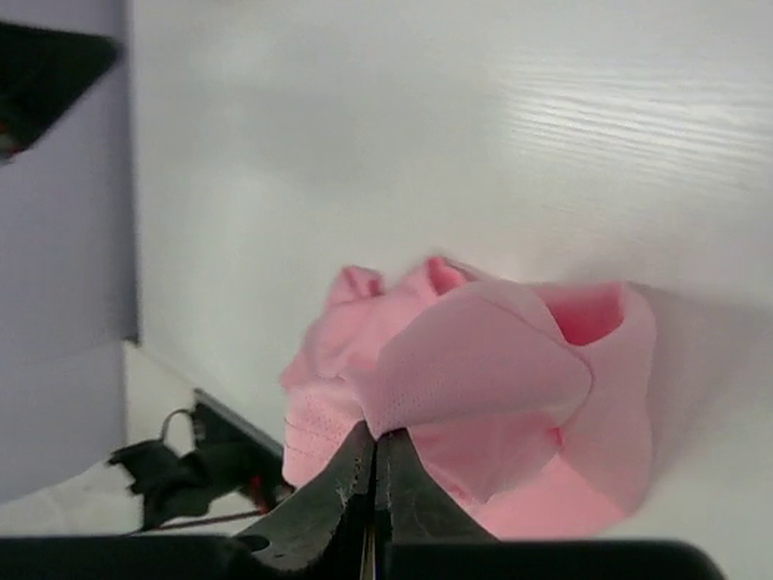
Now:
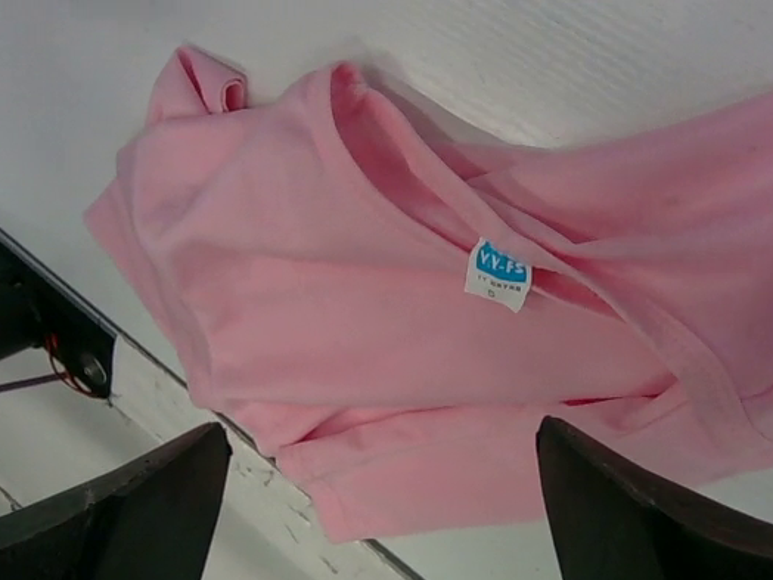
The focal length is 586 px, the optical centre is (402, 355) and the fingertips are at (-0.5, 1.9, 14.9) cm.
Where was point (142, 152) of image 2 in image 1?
[321, 326]
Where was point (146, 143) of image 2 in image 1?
[324, 320]
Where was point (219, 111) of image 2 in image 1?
[365, 295]
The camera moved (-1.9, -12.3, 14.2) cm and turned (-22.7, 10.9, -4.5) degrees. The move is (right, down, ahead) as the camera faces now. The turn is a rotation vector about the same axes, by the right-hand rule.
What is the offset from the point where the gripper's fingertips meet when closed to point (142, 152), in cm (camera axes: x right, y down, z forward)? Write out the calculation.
In image 1: (321, 326)
Lens distortion: small
Corrected for the turn = (321, 326) rotated by (22.7, -10.9, 4.5) degrees = (198, 54)
Shift in y = 54 - 152 = -98 px
Pixels from centre = 54 - 355 = -301 px
Depth = (focal length * move down - pixels from centre * move ahead) / shift = (586 * (-12.3) - (-301) * 14.2) / (-98) = (-7207.8 - (-4274.2)) / (-98) = -2933.6 / (-98) = 29.9 cm
Right of the camera ~ -13.5 cm
Down from the camera ~ -10.5 cm
From the fingertips = (right, down, depth) - fingertips = (-13.5, -10.5, 29.9) - (-0.5, 1.9, 14.9) = (-13.0, -12.4, 15.0) cm
Would the fingertips close on that exact spot? no
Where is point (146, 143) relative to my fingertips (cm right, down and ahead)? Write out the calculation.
In image 1: (324, 320)
Lens distortion: small
Corrected for the turn = (324, 320) rotated by (22.7, -10.9, 4.5) degrees = (202, 47)
Shift in y = 47 - 143 = -96 px
Pixels from centre = 47 - 355 = -308 px
Depth = (focal length * move down - pixels from centre * move ahead) / shift = (586 * (-12.3) - (-308) * 14.2) / (-96) = (-7207.8 - (-4373.6)) / (-96) = -2834.2 / (-96) = 29.5 cm
Right of the camera ~ -13.1 cm
Down from the camera ~ -10.8 cm
From the fingertips = (right, down, depth) - fingertips = (-13.1, -10.8, 29.5) - (-0.5, 1.9, 14.9) = (-12.6, -12.7, 14.6) cm
Would the fingertips close on that exact spot? no
